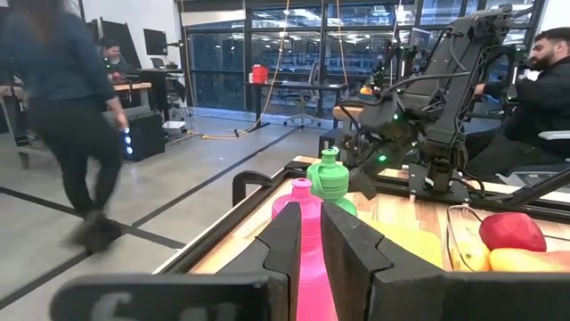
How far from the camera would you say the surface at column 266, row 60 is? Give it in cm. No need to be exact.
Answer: About 493 cm from the camera.
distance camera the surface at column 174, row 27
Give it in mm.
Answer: Maybe 4964 mm.
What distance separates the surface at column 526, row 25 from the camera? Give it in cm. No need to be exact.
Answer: I'd say 339 cm.
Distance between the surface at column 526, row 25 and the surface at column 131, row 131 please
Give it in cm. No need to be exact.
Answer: The distance is about 482 cm.
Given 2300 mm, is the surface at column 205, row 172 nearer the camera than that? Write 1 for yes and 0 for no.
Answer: 0
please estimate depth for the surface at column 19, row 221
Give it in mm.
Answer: That's 2153 mm.
